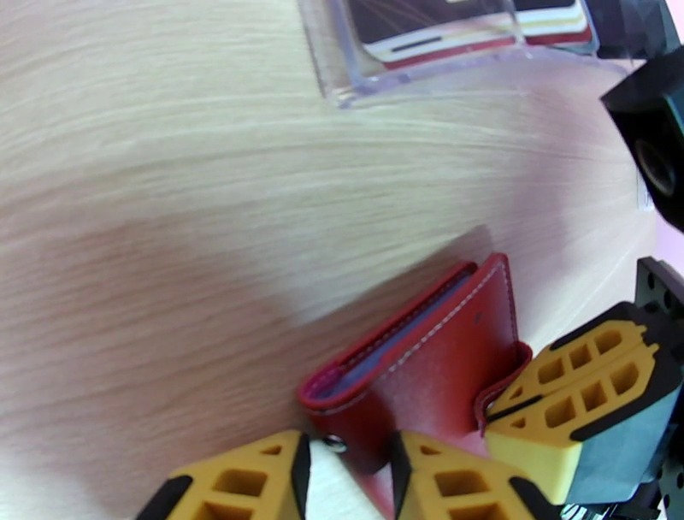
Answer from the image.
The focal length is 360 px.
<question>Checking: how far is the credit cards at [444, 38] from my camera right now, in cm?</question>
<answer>The distance between the lens and the credit cards at [444, 38] is 6.6 centimeters.</answer>
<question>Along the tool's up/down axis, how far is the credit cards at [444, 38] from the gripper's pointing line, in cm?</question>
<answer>The gripper's vertical error to the credit cards at [444, 38], expressed in its own frame, is 10.0 centimeters up.</answer>
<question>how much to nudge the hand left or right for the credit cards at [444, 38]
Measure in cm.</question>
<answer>Laterally, the credit cards at [444, 38] lie away from the gripper tips by 2.0 centimeters to the right.</answer>
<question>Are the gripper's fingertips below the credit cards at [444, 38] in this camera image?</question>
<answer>Yes.</answer>
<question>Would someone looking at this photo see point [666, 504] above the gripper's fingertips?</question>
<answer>No.</answer>
